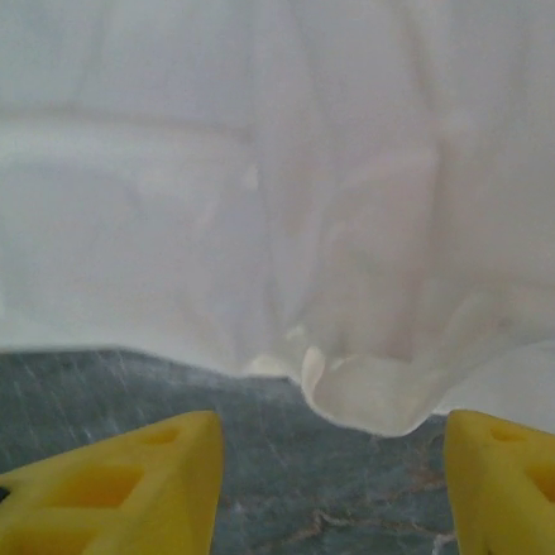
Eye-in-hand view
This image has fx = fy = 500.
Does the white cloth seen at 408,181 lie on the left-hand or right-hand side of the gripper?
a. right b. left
a
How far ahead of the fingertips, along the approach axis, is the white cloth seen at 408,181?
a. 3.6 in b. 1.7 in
a
